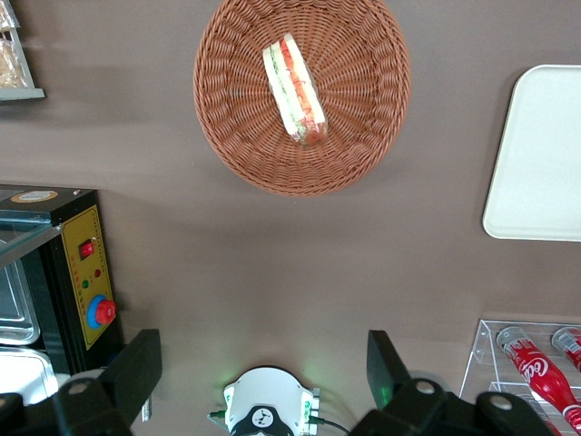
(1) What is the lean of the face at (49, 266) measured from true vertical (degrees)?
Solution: 60
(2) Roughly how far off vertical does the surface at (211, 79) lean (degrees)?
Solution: 34
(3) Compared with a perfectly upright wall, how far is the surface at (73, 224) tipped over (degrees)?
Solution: 1
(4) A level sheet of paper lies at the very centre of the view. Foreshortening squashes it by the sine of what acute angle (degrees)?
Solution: 69
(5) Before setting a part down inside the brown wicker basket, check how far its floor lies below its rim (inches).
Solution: 1.8
